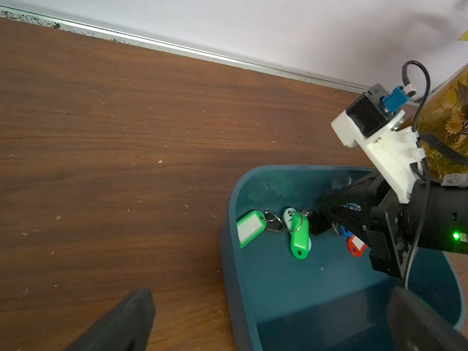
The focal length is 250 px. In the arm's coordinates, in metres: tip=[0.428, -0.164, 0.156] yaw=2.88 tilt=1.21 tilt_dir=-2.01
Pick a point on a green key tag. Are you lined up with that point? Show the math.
Green key tag: at (296, 222)
Going straight down, the gripper lands at: (187, 336)
Gap right in the image ~ 0.096 m
Gap up in the image ~ 0.100 m
Image right, in the arm's axes = (cos(yaw), sin(yaw)) = (cos(2.88), sin(2.88)) = (-0.966, 0.259)
Image up, in the arm's axes = (-sin(yaw), cos(yaw)) = (-0.259, -0.966)
Move = gap right * image right + gap up * image up = 0.096 * (-0.966, 0.259) + 0.100 * (-0.259, -0.966) = (-0.119, -0.072) m
Goal = tip + move = (0.428, -0.164) + (-0.119, -0.072) = (0.309, -0.236) m
Length of the move = sqrt((-0.119)**2 + (-0.072)**2) = 0.139 m
Lined up (within 0.02 m)? 0.139 >= 0.02, so no
